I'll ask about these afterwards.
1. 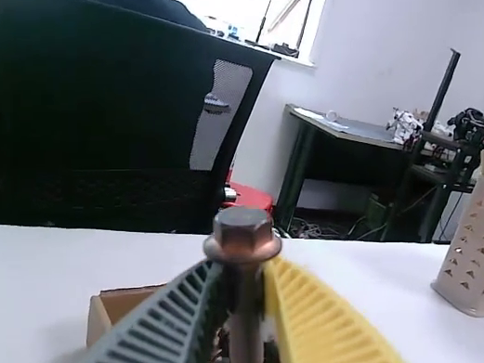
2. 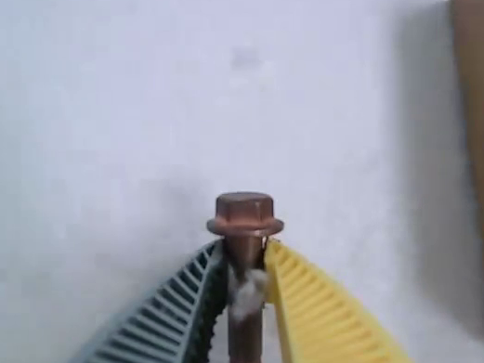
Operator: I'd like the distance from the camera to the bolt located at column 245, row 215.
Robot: 12 cm
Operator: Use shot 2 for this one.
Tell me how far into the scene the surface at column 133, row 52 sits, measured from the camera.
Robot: 19 cm
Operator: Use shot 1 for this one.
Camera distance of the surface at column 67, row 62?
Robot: 65 cm
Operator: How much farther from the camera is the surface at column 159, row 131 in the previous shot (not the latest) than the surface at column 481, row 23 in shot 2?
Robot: 58 cm
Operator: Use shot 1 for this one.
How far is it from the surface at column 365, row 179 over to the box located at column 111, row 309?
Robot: 202 cm
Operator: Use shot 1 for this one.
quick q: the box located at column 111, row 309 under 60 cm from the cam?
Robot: yes
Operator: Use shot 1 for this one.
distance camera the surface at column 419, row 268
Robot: 57 cm
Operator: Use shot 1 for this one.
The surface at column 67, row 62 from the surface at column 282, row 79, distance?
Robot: 152 cm
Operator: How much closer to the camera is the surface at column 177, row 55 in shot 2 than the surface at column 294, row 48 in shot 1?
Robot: 188 cm
